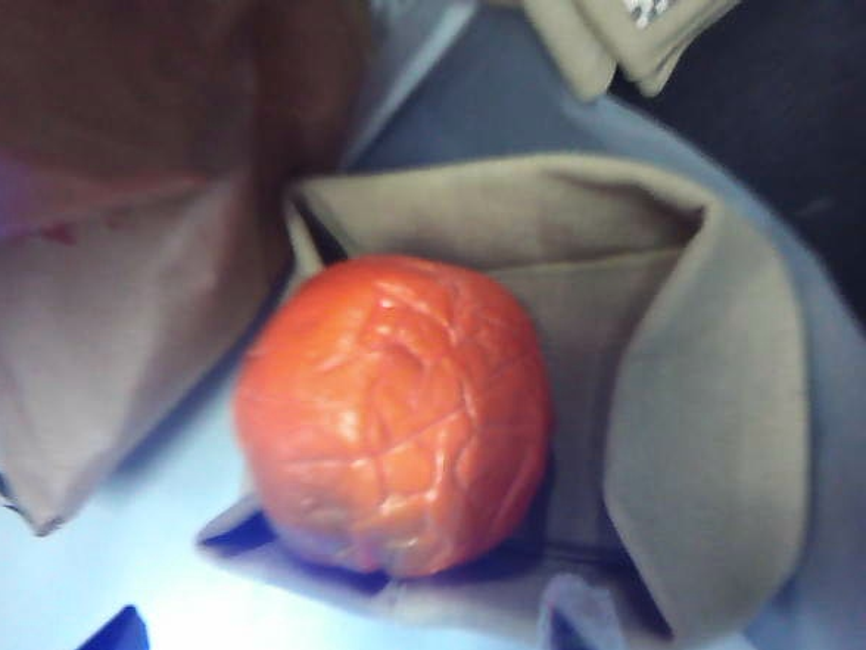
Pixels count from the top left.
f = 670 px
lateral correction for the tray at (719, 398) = 0.08m to the right
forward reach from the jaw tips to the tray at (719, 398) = 0.06m
